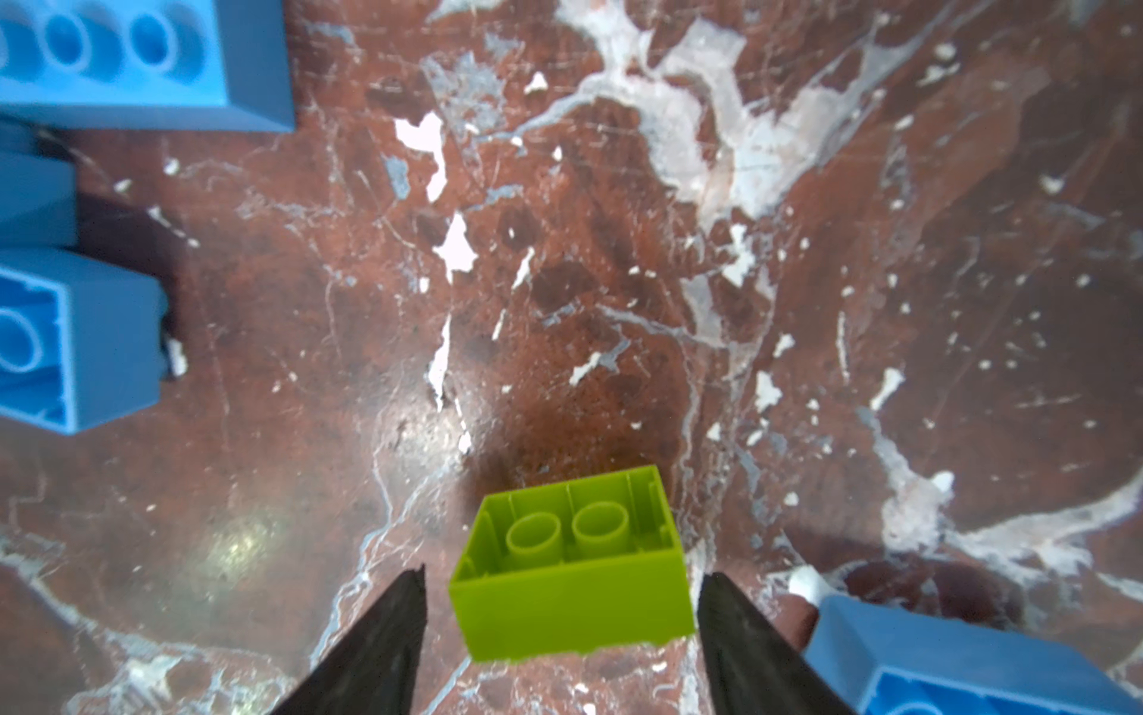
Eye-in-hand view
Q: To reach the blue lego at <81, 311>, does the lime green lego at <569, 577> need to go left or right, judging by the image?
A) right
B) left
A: B
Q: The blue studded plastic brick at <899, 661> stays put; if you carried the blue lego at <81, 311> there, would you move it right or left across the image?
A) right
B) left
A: A
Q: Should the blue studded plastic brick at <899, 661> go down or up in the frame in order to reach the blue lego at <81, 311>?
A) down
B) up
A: B
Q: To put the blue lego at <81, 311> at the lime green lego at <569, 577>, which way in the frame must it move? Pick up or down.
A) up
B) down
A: B
